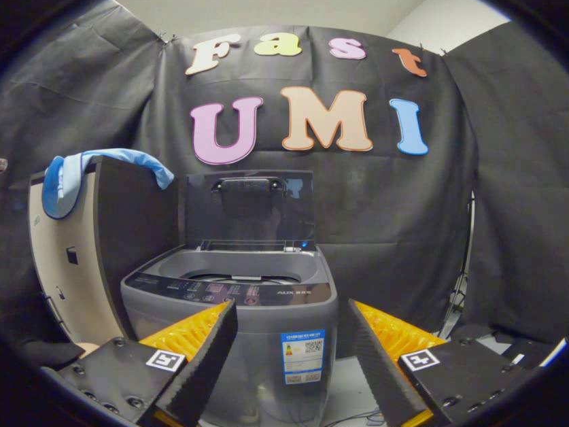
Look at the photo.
distance from camera to the spot at pixel <304, 109>: 27.6 in.
distance from camera to the spot at pixel <255, 225>: 22.5 in.
distance from camera to the spot at pixel <379, 109>: 28.1 in.
distance from camera to the spot at pixel <366, 171>: 28.4 in.
distance from camera to the spot at pixel <132, 171>: 14.3 in.
distance from camera to the spot at pixel <249, 378>: 9.3 in.
